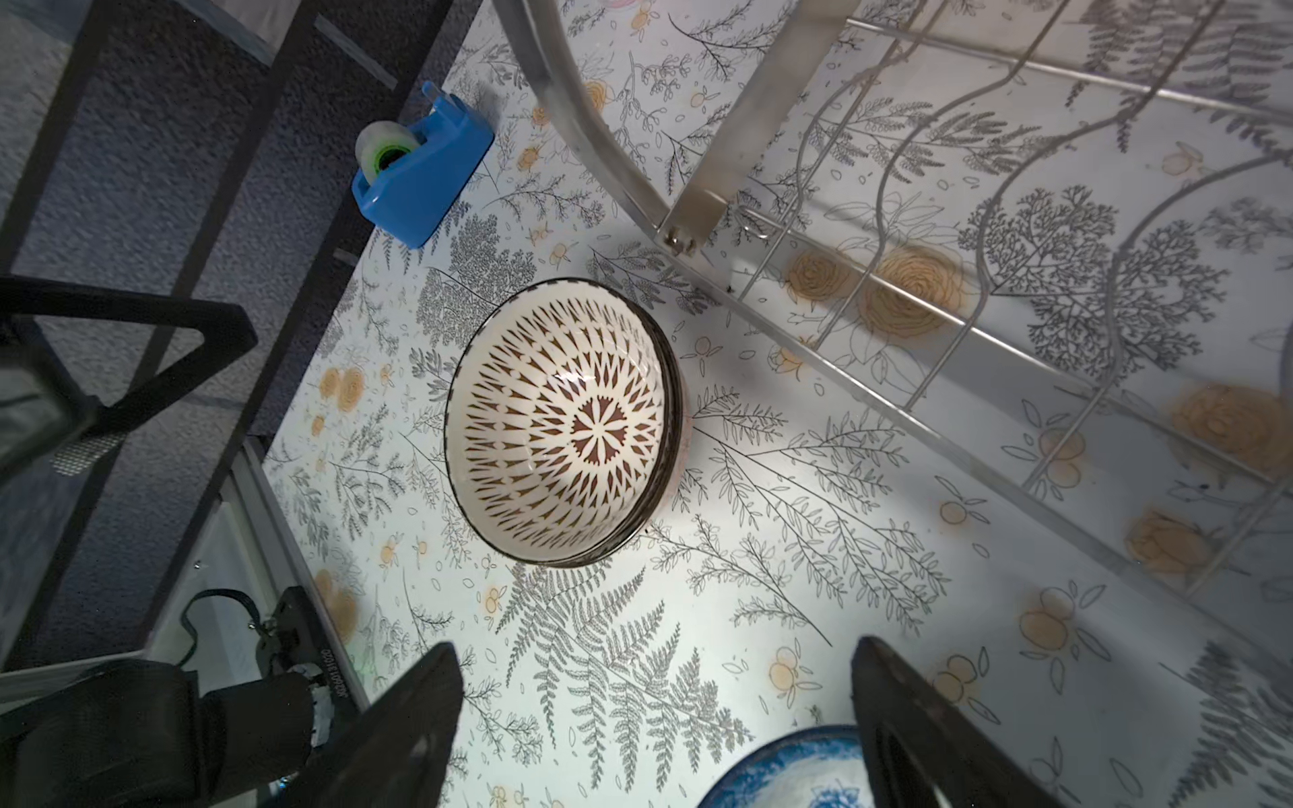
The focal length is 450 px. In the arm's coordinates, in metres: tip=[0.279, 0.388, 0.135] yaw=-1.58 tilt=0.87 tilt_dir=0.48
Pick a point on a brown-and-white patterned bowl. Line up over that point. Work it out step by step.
Brown-and-white patterned bowl: pixel (568, 427)
Spot straight below the gripper: (792, 604)
Offset right in the picture ≈ -0.106 m
Offset up in the picture ≈ 0.079 m
Picture right, in the arm's axes = (cos(yaw), sin(yaw)) = (cos(-1.58), sin(-1.58)) = (-0.009, -1.000)
Picture up, in the arm's axes = (-sin(yaw), cos(yaw)) = (1.000, -0.009)
Move = offset right × picture right + offset up × picture up = -0.106 × (-0.009, -1.000) + 0.079 × (1.000, -0.009) = (0.080, 0.105) m
Target = tip + move = (0.279, 0.388) + (0.080, 0.105) = (0.359, 0.493) m
Distance to move = √(0.080² + 0.105²) = 0.132 m
Lined up before the move (within 0.02 m)? 0.132 ≥ 0.02, so no
